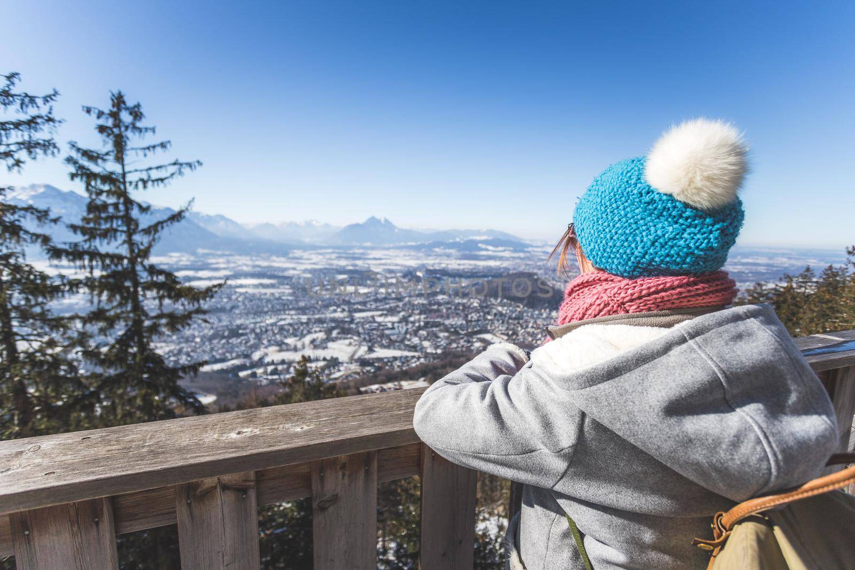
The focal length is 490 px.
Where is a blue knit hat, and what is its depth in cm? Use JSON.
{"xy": [667, 204], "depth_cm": 61.0}
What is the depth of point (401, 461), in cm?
81.4
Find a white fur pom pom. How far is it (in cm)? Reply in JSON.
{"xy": [699, 163], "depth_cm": 59.2}
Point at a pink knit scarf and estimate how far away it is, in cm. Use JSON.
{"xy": [641, 295], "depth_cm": 61.1}
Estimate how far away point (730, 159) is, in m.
0.614
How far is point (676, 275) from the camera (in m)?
0.622
